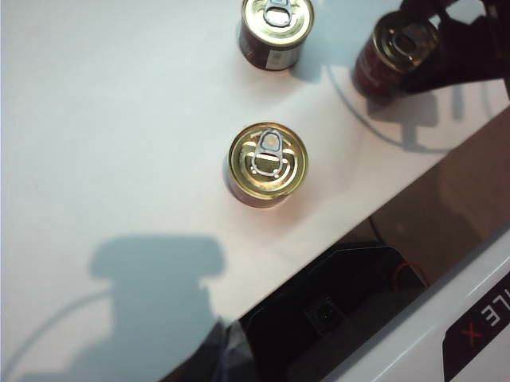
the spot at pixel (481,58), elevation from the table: 10 cm
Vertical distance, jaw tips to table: 16 cm
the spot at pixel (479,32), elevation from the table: 11 cm
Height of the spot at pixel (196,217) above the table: 0 cm
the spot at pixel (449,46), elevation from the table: 10 cm
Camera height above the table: 26 cm
